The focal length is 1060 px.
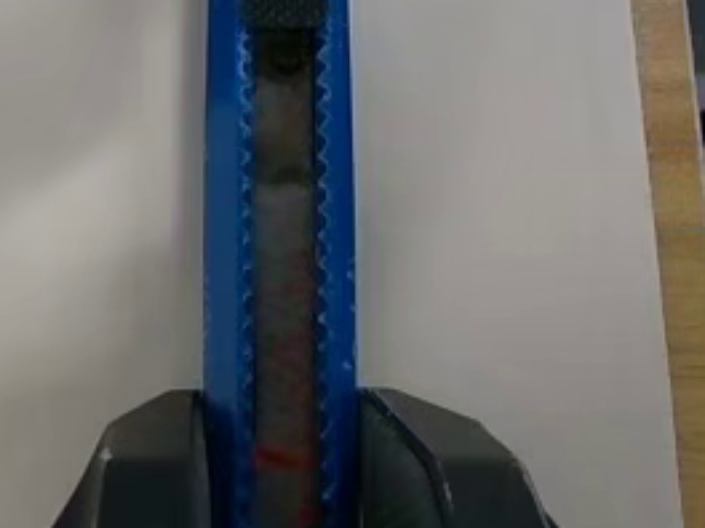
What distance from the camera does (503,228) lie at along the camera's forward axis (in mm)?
119

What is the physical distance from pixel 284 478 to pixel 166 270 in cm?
2.7

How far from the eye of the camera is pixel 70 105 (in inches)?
4.45

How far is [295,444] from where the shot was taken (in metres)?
0.09

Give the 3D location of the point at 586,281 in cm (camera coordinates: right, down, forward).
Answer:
(2.5, 0.2, 11.9)

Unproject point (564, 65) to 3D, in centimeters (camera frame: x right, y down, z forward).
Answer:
(2.4, -2.3, 12.8)

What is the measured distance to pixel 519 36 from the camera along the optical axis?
128 millimetres

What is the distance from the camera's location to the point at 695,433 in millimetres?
117

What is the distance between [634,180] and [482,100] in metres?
0.02

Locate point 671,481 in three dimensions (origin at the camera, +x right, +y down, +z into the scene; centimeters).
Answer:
(3.3, 2.3, 11.4)

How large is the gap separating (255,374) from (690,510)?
5.0cm

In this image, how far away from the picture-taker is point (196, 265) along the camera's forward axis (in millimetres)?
108

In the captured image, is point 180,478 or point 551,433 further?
point 551,433

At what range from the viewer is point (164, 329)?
10.6 cm

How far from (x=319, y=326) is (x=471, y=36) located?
47 mm

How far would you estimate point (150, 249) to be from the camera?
0.356 feet

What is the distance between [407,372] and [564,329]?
0.02 metres

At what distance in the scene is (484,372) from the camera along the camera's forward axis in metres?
0.11

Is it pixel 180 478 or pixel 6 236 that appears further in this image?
pixel 6 236
